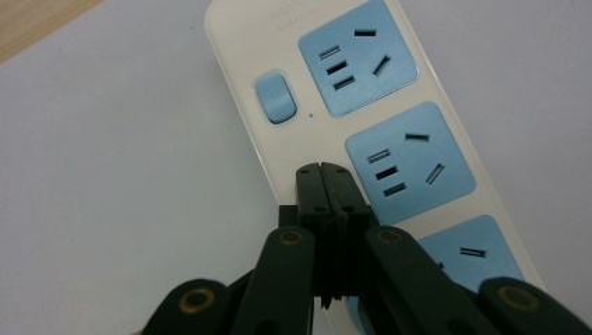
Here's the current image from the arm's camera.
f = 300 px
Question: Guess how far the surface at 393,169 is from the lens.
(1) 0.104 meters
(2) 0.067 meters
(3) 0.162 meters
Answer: 1

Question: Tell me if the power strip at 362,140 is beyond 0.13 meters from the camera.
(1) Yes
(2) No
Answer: 2

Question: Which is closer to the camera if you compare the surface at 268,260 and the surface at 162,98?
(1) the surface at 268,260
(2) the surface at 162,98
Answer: 1

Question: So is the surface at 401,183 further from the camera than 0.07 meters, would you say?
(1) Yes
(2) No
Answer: 1

